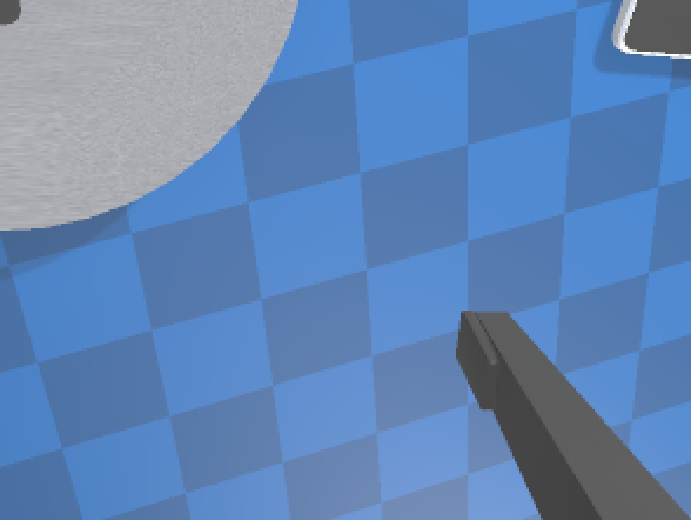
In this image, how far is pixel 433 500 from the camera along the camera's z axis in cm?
61.8

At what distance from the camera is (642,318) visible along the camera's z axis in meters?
0.603

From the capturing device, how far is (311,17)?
0.416 meters

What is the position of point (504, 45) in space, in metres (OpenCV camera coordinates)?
(0.075, -0.102, 0.463)

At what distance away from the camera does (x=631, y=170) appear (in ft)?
1.762

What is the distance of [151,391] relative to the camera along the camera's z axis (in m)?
0.489

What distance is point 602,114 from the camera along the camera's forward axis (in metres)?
0.509

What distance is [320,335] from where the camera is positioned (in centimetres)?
51.3

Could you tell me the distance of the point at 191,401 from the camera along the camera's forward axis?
0.502m

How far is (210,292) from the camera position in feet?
1.546
